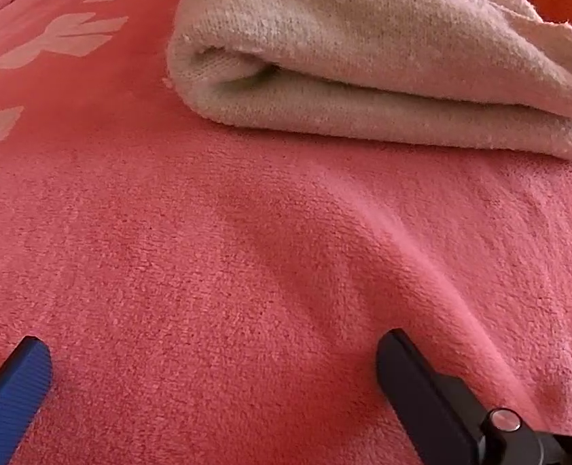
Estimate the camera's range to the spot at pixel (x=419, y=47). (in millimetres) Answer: ~157 millimetres
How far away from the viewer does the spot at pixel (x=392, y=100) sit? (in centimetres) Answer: ~17.4 centimetres
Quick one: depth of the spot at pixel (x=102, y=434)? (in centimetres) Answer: ~9.1 centimetres
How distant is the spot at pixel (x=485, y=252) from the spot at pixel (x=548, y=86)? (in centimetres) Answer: ~8.7 centimetres
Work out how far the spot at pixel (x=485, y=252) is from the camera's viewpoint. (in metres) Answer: ~0.146 metres
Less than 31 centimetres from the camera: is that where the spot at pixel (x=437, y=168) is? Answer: yes
